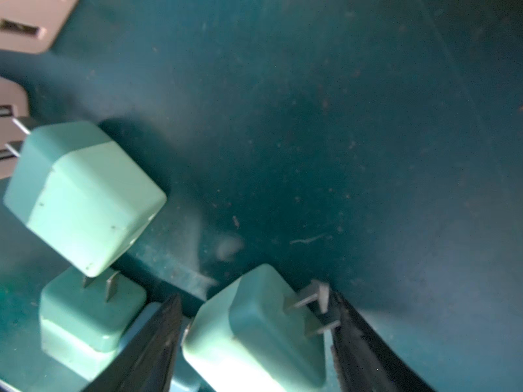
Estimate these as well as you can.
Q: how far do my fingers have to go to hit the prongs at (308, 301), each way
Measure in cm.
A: 1.7 centimeters to the right; 1.5 centimeters up; 0.6 centimeters back
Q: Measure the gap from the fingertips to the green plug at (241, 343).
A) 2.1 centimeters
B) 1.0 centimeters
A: A
